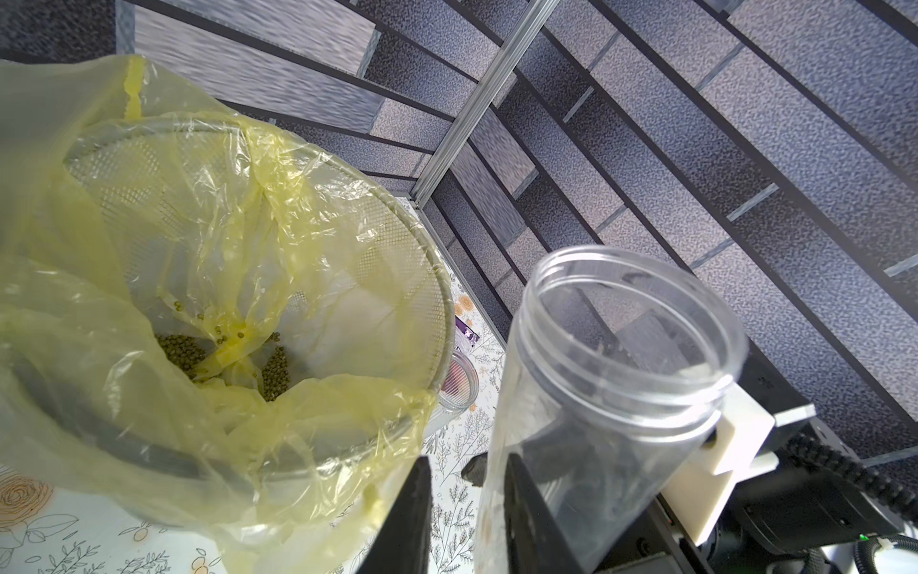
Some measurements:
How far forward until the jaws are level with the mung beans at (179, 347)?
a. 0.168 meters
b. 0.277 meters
a.
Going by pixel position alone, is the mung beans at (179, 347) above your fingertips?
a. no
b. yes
b.
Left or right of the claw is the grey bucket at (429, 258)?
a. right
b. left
b.
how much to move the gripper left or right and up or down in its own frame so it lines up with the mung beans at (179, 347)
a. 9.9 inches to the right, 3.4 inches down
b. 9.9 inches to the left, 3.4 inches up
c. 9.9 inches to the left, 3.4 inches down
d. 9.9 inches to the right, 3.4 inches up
c.
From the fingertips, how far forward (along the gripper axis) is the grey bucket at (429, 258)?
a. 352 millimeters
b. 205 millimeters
b.
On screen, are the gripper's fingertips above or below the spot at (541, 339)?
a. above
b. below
b.
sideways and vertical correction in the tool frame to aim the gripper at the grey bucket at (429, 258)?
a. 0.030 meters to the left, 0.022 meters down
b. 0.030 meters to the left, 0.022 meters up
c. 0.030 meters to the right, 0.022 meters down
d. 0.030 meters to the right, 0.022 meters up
a.
